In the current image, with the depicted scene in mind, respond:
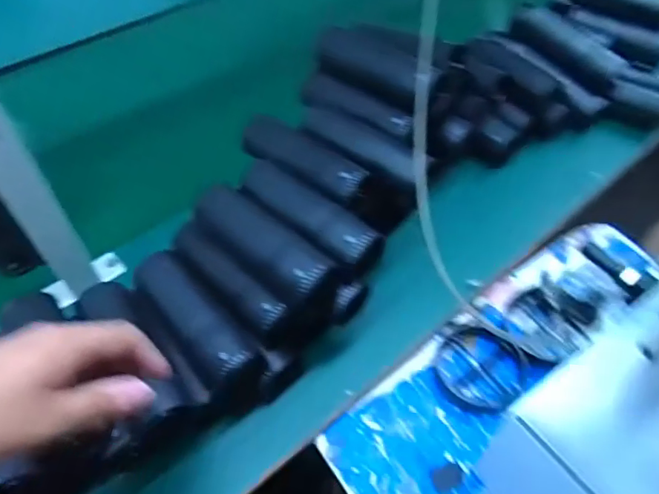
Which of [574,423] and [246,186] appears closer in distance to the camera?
[574,423]

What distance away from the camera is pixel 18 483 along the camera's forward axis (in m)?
0.425

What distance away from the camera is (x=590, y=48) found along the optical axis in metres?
0.832

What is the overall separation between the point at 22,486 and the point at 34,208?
10.04 inches

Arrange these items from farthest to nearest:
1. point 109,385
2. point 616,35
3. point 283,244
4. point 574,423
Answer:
1. point 616,35
2. point 283,244
3. point 574,423
4. point 109,385

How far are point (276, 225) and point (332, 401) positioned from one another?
0.661 ft

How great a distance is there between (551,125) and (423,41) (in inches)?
14.58

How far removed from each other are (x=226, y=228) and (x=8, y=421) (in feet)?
0.931

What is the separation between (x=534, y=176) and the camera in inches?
34.58

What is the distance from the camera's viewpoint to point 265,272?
0.507m

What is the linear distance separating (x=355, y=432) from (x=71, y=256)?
367 millimetres

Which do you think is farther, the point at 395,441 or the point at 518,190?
the point at 518,190

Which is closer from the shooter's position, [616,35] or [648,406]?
[648,406]

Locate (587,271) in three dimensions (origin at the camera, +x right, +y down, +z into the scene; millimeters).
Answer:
(343, 33, 696)

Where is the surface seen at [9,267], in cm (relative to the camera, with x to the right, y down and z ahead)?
(-40.0, 2.6, 65.5)

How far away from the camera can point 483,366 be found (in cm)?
60.2

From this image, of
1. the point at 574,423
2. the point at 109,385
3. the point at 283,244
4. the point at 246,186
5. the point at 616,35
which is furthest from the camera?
the point at 616,35

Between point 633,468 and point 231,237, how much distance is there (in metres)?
0.393

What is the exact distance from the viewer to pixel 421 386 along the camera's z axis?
585 millimetres

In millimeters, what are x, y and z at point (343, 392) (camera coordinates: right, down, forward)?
(15, 158, 569)

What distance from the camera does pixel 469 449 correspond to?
0.544m

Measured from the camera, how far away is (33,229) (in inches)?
20.99

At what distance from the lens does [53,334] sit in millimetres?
309
